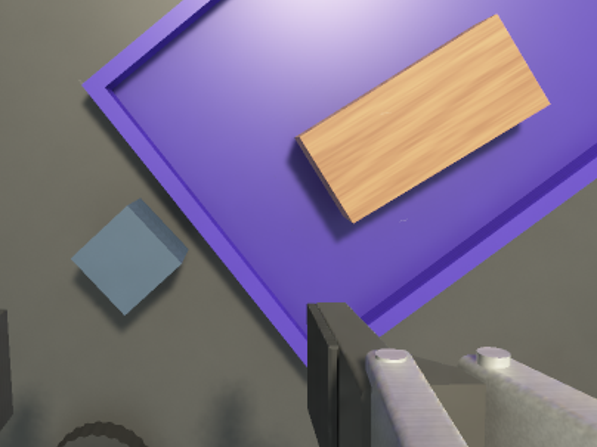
closest between the cube at [130, 255] and the surface at [210, 403] - The cube at [130, 255]
lens-to-surface at [535, 199] distance - 24.2 centimeters
the block at [423, 118] distance to camera - 22.2 centimeters
Distance (the cube at [130, 255], the surface at [210, 403]) - 8.0 centimeters
the tray at [384, 9] depth value - 23.6 centimeters
lens-to-surface at [148, 289] distance - 21.6 centimeters
the surface at [520, 238] camera range - 25.7 centimeters
